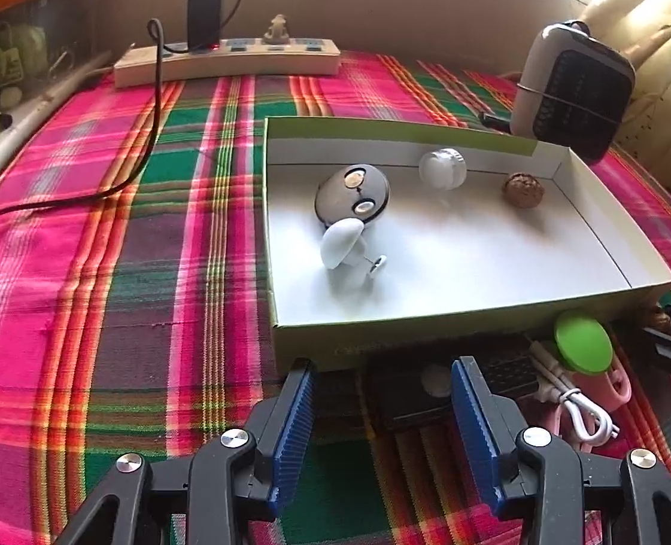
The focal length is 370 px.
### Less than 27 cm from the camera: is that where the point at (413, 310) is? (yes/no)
Yes

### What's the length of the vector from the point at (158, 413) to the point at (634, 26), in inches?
Close to 30.3 in.

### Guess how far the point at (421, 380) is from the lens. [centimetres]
Maybe 12.3 cm.

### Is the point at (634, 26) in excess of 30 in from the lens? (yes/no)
No

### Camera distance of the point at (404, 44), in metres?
Maybe 0.489 m.

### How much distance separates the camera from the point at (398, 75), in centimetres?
Its depth is about 40.0 cm.

